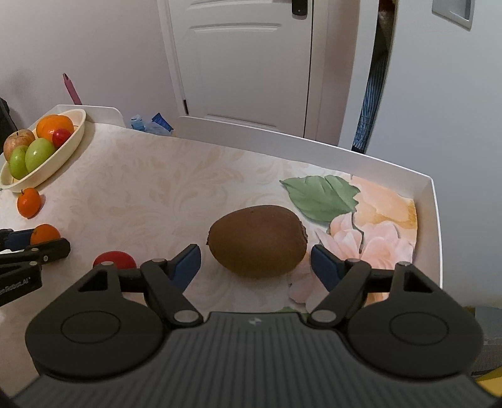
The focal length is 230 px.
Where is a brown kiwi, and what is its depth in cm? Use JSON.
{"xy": [260, 241], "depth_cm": 14.2}
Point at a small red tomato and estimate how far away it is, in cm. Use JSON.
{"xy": [122, 260], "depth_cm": 14.5}
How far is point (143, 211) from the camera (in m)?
0.199
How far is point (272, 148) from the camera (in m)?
0.219
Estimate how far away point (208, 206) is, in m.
0.200
